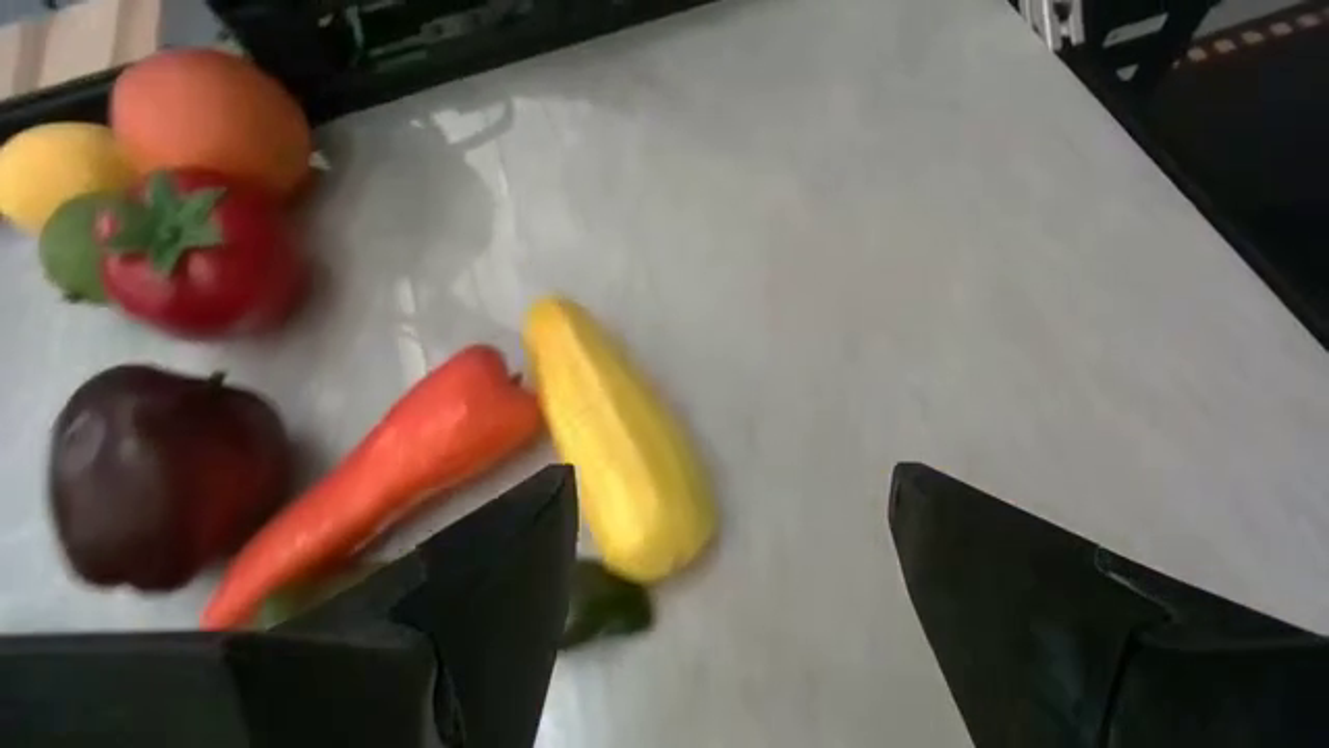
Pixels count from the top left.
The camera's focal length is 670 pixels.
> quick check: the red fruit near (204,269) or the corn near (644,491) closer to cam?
the corn
